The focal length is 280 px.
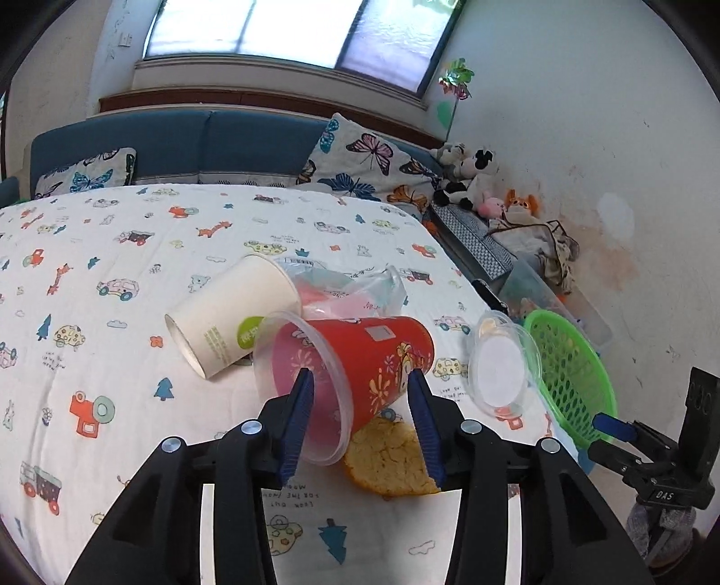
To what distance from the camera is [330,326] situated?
0.482 feet

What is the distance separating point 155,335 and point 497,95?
1723mm

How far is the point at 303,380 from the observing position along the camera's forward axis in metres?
0.109

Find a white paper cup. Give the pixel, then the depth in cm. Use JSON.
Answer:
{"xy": [229, 315], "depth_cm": 16.1}

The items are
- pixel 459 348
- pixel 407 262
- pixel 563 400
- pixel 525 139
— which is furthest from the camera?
pixel 525 139

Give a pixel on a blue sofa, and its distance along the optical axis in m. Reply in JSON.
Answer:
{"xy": [202, 144], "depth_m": 0.848}

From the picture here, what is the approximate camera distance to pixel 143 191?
31.7cm

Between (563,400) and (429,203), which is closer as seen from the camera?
(563,400)

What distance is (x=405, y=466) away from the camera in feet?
0.559

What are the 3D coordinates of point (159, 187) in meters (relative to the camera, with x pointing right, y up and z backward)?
(-0.328, 0.196, -0.338)

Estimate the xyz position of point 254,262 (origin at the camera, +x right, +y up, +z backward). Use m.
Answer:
(-0.076, 0.032, -0.191)

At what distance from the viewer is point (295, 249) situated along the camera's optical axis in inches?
12.75

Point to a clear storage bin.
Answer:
(540, 293)

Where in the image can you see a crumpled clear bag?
(346, 283)

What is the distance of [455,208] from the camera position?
1198 millimetres

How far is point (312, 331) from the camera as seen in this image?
129mm

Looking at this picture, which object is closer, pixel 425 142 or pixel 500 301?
pixel 500 301

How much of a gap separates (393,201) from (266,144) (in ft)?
1.932

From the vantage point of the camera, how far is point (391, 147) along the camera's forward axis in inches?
41.58

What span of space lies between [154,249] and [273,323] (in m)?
0.218

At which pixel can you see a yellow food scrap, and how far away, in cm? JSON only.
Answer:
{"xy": [386, 458], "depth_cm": 17.1}

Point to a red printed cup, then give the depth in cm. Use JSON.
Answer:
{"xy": [373, 355], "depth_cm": 14.9}

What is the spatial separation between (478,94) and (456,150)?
19.01 inches
